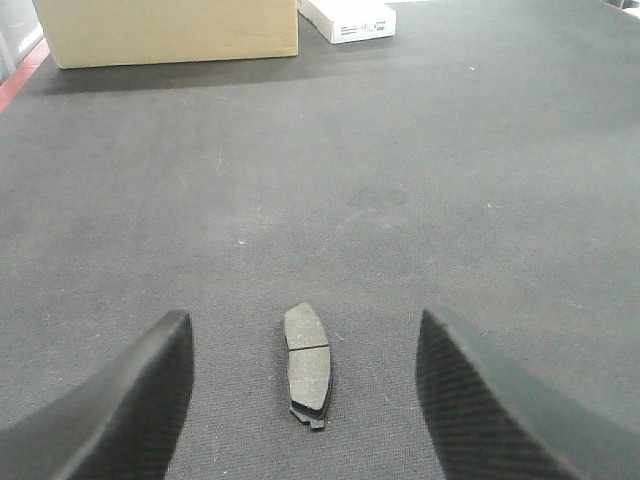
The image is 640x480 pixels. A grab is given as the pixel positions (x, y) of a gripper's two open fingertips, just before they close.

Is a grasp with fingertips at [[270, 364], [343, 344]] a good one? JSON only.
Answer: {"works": true}

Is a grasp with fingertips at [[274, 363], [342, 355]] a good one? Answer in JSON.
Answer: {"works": true}

